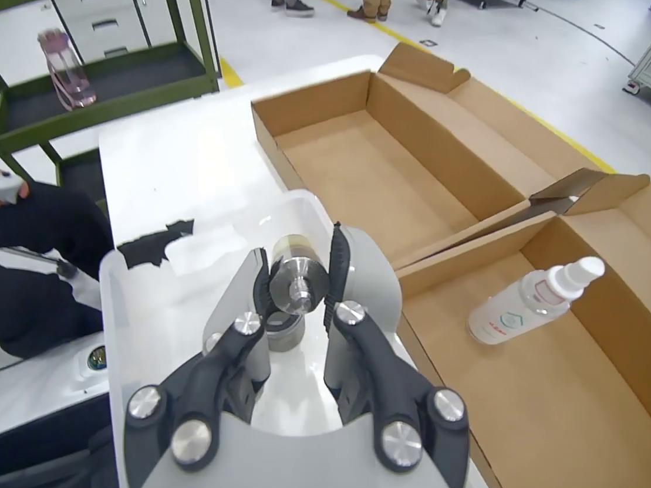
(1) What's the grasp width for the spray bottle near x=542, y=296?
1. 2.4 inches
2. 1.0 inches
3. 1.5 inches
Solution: 3
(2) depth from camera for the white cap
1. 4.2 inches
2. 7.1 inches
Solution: 2
